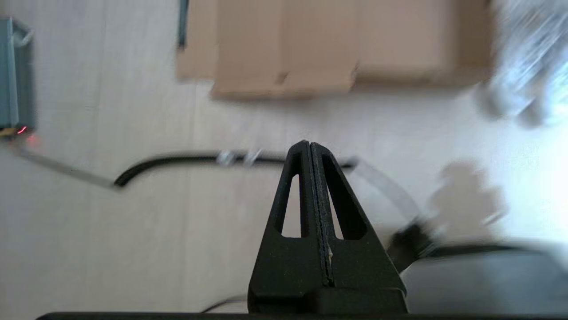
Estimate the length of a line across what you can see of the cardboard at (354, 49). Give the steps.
True size ≈ 68.8 cm
Edge pixels: (179, 49), (491, 49)
Size in the image = 491 - 179 = 312 px
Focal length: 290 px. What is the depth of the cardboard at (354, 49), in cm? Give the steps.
Distance = focal length · true size / size in the image = 290 · 68.8 / 312 = 63.9 cm
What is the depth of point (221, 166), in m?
0.643
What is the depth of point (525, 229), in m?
0.697
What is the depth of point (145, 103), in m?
0.637
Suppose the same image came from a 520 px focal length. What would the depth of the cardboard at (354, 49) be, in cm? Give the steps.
Distance = focal length · true size / size in the image = 520 · 68.8 / 312 = 114.7 cm
